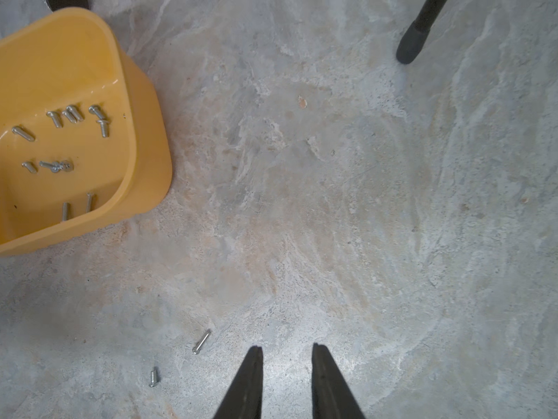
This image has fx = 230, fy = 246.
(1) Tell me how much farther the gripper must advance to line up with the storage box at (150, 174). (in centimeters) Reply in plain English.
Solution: The axial distance from the jaws to the storage box at (150, 174) is 13.5 cm.
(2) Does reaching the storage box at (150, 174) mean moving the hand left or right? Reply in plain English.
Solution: In this image, the storage box at (150, 174) sits on the gripper's left.
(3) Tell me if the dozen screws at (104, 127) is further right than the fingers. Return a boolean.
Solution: False
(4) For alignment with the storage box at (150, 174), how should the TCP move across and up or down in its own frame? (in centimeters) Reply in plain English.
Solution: The alignment correction needed for the storage box at (150, 174) in the end effector's frame is 12.0 cm left and 3.1 cm up.
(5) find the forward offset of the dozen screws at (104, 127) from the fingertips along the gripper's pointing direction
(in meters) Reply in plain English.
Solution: Looking down the gripper's axis, the fingertips are behind the dozen screws at (104, 127) by 0.206 m.
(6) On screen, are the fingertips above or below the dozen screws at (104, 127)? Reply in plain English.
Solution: The fingertips appear below the dozen screws at (104, 127) in the image.
